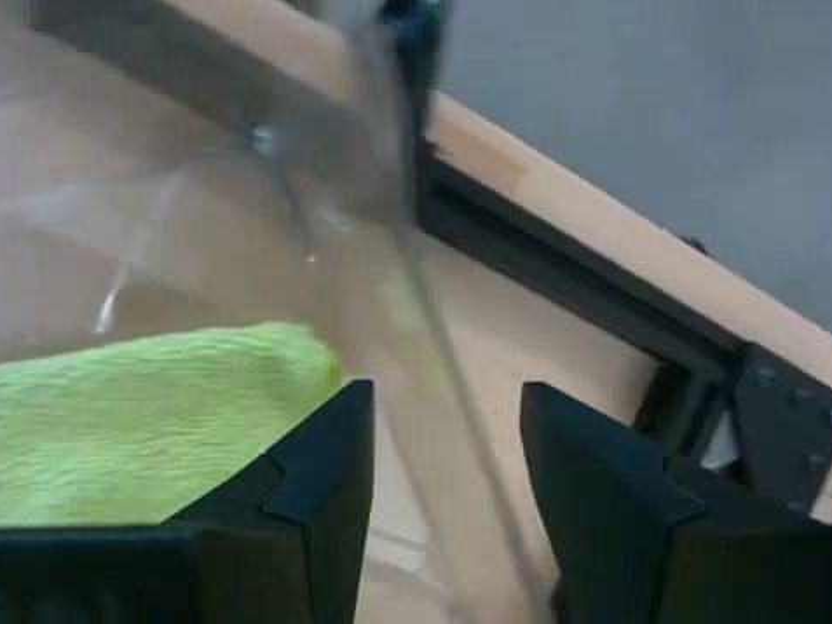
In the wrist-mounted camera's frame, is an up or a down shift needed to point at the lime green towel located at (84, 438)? down
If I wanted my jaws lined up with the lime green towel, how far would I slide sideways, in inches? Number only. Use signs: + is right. -3.6
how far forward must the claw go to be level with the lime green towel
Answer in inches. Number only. 1.0
